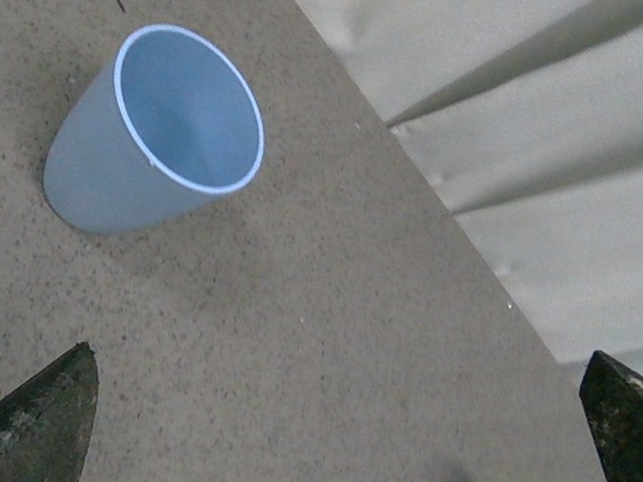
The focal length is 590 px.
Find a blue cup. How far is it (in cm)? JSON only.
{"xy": [161, 138], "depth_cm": 32.1}
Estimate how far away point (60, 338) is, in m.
0.294
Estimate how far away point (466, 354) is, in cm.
58.0
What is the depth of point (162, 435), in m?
0.320
